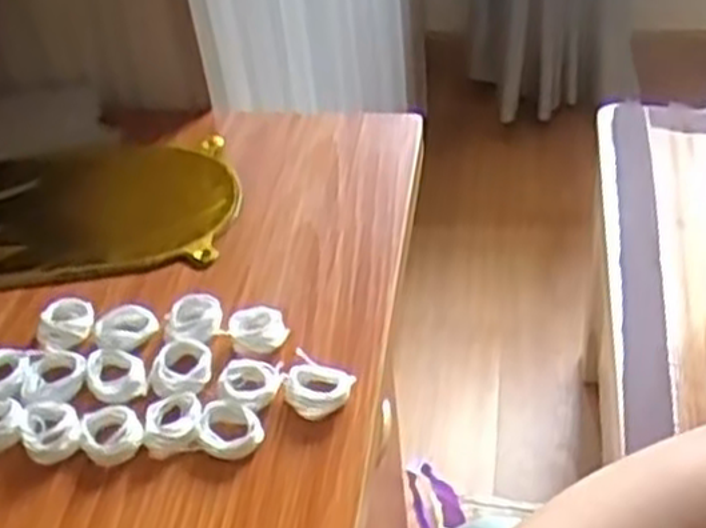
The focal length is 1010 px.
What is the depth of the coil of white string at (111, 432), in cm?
47.0
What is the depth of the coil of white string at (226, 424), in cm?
46.6
